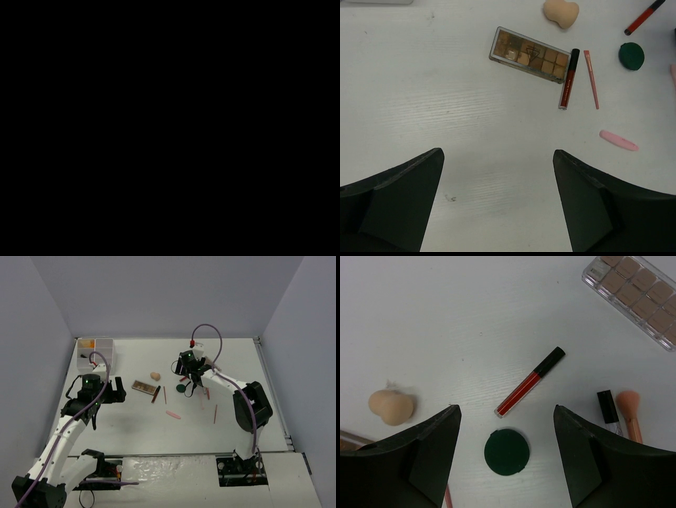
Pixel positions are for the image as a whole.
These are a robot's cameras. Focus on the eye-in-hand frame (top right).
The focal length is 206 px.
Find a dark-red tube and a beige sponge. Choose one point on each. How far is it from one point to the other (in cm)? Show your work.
Dark-red tube: pixel (568, 79), depth ~ 33.6 cm
Beige sponge: pixel (560, 12), depth ~ 31.5 cm
Offset in the image plane ~ 10.0 cm
Depth offset = 33.6 - 31.5 = 2.1 cm
Total distance = sqrt(offset in the image plane**2 + depth offset**2) = sqrt(10.0**2 + 2.1**2) = 10.2 cm
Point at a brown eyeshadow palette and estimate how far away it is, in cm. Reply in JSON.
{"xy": [530, 55], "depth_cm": 32.7}
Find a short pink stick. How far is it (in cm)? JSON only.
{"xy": [618, 140], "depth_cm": 35.8}
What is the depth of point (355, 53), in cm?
28.2
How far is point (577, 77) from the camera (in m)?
0.349
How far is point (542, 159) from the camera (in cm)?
33.2
